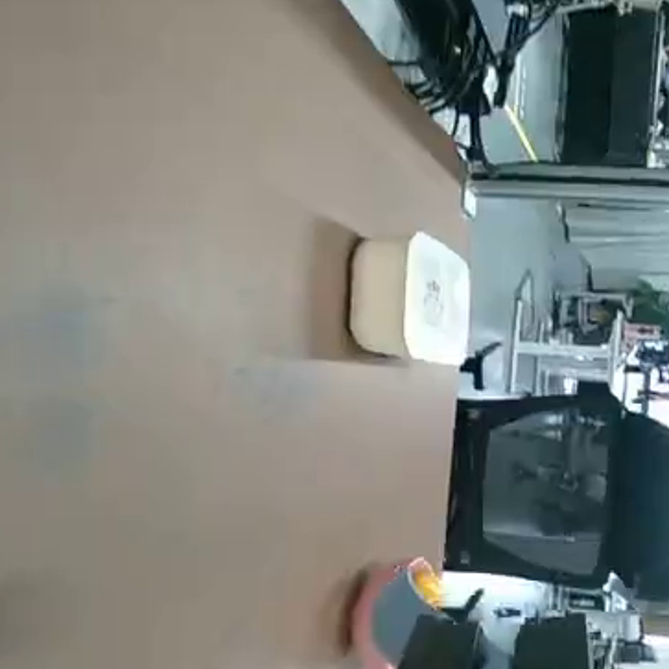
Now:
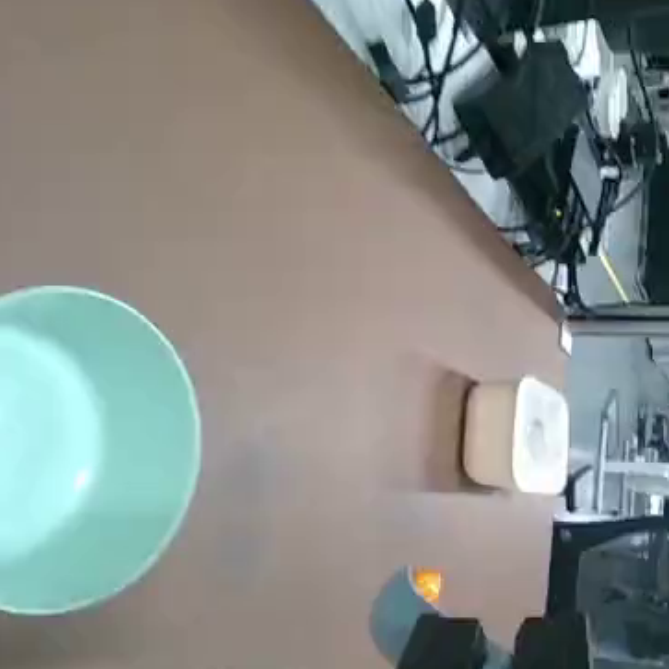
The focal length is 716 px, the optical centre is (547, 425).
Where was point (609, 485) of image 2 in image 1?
[522, 367]
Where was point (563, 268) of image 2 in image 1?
[464, 118]
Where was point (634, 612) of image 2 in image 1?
[545, 491]
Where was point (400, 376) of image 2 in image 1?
[268, 225]
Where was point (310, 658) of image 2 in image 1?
[170, 538]
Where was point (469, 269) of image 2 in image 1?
[351, 106]
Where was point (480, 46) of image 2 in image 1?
out of view
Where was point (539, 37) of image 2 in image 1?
out of view
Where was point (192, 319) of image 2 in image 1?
out of view
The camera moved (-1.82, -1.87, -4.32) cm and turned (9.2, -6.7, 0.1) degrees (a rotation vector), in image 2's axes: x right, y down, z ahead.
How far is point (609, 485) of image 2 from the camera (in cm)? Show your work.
In image 1: (522, 367)
Lens distortion: small
Corrected for the turn = (522, 367) rotated by (-9.2, 6.7, -0.1) degrees = (606, 482)
Shift in x = 606 - 609 = -3 px, too small to triangulate
Estimated depth ≈ 556.4 cm
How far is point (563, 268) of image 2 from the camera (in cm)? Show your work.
In image 1: (464, 118)
Lens distortion: small
Corrected for the turn = (464, 118) rotated by (-9.2, 6.7, -0.1) degrees = (550, 248)
Shift in y = 248 - 268 = -20 px
Pixels from centre = 248 - 425 = -177 px
Depth = (focal length × move down - pixels from centre × move ahead) / shift = (716 × (-1.87) - (-177) × (-4.32)) / (-20) = (-1338.92 - 764.64) / (-20) = -2103.56 / (-20) = 105.2 cm
